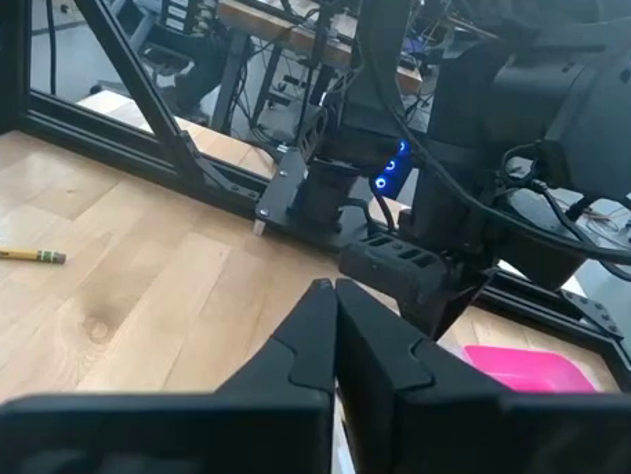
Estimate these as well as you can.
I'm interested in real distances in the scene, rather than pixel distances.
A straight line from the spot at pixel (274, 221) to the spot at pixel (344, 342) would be 378 millimeters long.
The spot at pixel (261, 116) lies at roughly 2775 millimeters from the camera.
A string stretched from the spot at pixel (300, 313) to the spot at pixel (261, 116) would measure 2817 millimeters.
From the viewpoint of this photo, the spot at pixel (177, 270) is 389 millimeters away.
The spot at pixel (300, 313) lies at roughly 85 millimeters from the camera.
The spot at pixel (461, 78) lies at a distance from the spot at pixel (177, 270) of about 271 millimeters.
